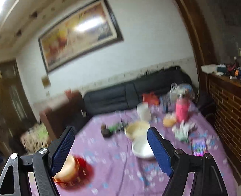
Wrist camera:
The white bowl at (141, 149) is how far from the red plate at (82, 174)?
0.31 m
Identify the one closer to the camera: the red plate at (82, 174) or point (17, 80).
the red plate at (82, 174)
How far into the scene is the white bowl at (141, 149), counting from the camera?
0.51 m
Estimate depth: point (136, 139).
0.53 m
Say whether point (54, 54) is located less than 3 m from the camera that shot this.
yes
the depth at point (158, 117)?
0.75 m
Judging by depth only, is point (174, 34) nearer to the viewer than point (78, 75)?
yes
